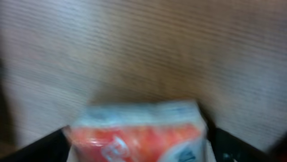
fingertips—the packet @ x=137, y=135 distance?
about 2 cm
